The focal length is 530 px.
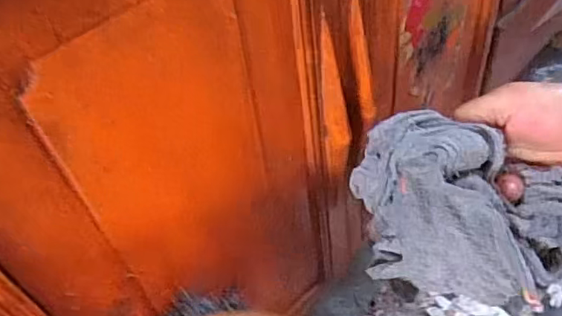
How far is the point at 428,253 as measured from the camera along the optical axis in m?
0.33

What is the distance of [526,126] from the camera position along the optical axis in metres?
0.31

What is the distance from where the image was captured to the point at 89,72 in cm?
25.9

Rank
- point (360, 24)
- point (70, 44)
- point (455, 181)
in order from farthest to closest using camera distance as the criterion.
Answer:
1. point (360, 24)
2. point (455, 181)
3. point (70, 44)

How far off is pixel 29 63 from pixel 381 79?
0.31 metres

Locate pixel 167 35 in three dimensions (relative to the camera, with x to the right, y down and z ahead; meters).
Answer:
(-0.059, -0.064, 0.279)

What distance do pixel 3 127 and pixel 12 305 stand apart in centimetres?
10.6

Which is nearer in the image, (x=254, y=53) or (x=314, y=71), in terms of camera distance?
(x=254, y=53)

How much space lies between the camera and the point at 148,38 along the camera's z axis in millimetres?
271

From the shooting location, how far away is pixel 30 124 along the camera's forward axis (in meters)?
0.25

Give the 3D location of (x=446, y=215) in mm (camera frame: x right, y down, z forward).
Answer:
(101, 35, 320)

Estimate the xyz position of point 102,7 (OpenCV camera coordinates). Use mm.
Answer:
(-80, -68, 243)

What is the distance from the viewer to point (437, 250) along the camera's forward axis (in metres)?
0.33

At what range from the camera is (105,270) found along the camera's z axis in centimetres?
33.8

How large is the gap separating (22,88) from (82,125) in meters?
0.04

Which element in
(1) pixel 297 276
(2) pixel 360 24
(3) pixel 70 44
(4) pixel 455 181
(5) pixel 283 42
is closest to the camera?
(3) pixel 70 44

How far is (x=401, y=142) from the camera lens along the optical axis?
32.3 centimetres

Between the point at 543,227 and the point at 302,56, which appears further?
the point at 302,56

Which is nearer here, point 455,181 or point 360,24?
point 455,181

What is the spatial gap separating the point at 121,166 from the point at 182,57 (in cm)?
7.0

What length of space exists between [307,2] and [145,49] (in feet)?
0.37

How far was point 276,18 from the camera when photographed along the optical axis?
12.83 inches

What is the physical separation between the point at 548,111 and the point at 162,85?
22.5cm
